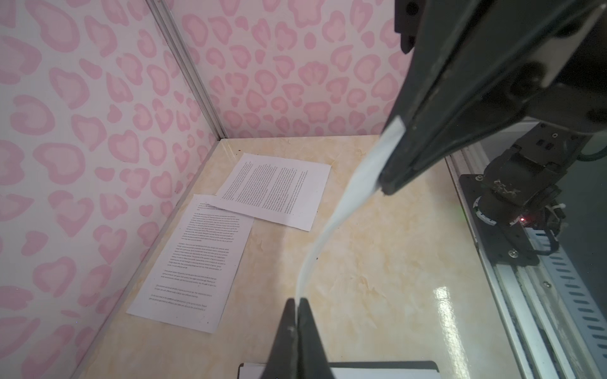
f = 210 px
**How much distance separates the camera from point (350, 327)? (Unit: cm) Digits only.**
35.9

**Does point (265, 193) appear deeper in the image than point (296, 364)? True or false?**
True

**What's the camera depth reading for point (199, 269)? (Unit: cm) Digits only.**
47.4

